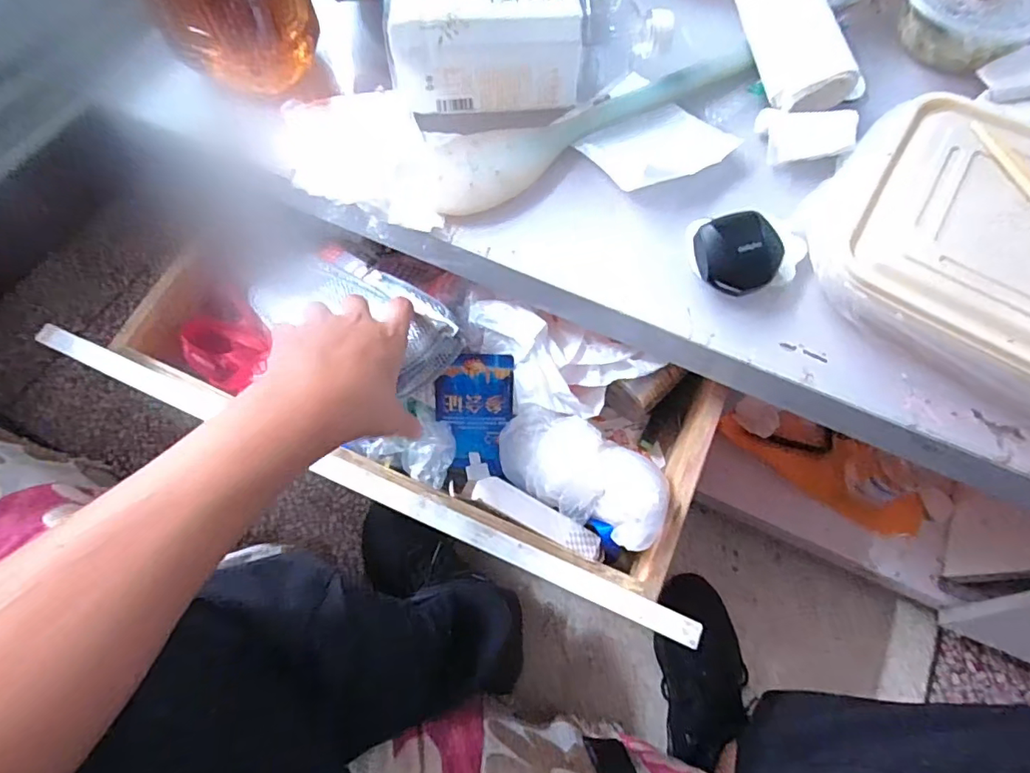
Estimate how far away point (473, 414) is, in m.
0.467
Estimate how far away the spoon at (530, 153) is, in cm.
40.7
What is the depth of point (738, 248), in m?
0.344
